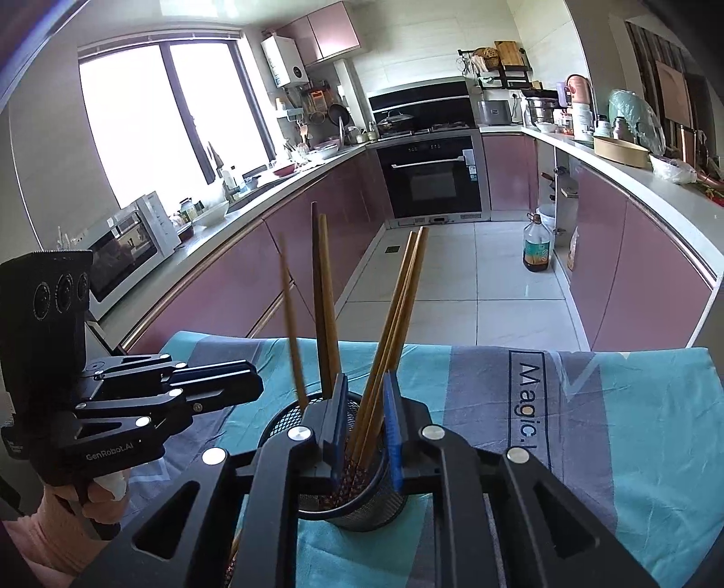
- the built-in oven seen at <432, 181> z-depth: 2.0 m.
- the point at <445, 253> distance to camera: 1.8 m.
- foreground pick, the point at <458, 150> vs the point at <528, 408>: The point at <528, 408>.
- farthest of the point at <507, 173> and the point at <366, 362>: The point at <507, 173>.
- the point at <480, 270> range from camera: 1.6 m.
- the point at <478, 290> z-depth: 1.4 m.
